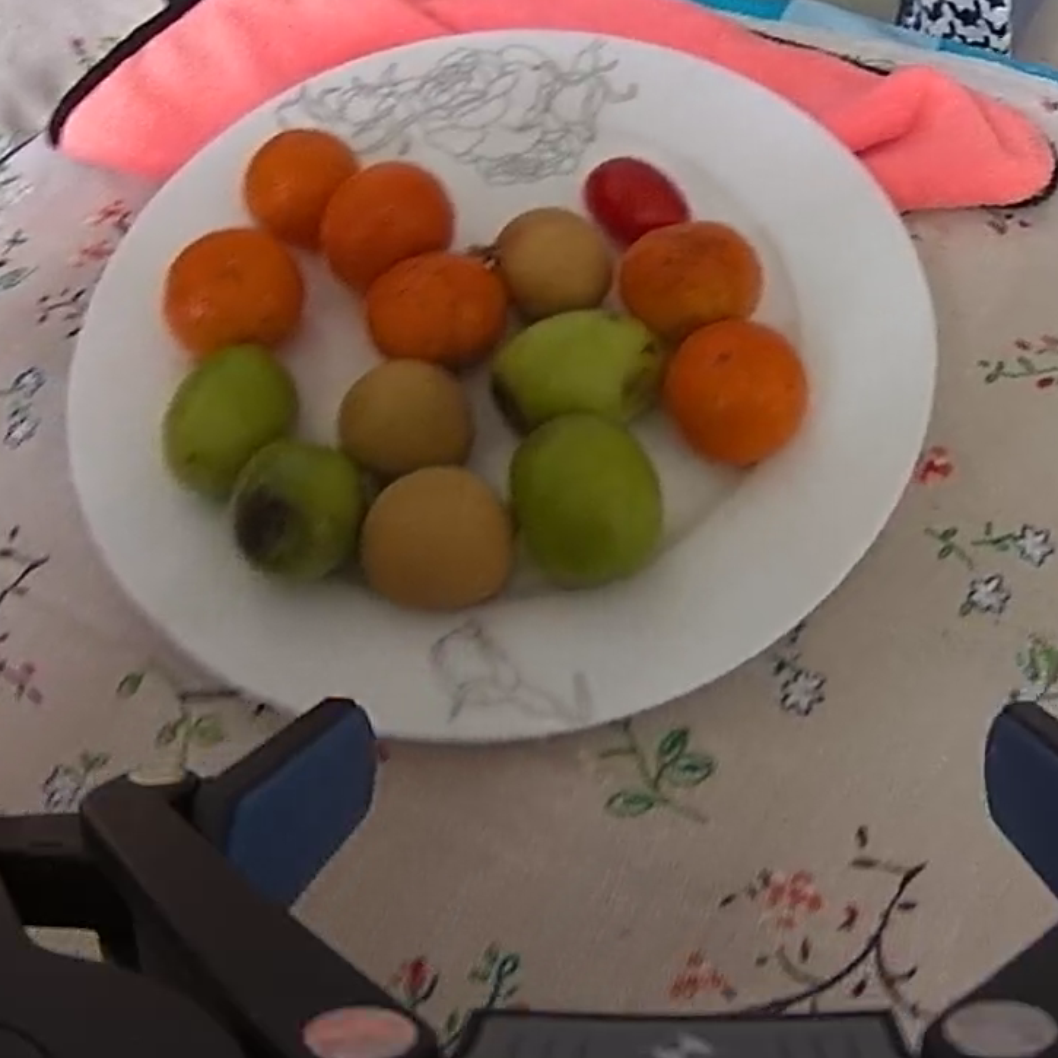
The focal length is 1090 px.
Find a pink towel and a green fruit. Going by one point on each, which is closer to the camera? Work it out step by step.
Pink towel: pixel (283, 15), depth ≈ 30.2 cm
Green fruit: pixel (584, 483), depth ≈ 20.6 cm
Compare the depths: 20.6 < 30.2
Answer: green fruit
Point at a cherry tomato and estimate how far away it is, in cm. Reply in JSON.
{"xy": [632, 200], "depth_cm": 25.5}
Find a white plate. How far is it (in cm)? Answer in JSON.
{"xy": [511, 114], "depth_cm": 28.9}
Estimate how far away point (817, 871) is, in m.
0.191
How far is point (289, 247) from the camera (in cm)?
25.9
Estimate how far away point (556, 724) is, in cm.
19.5
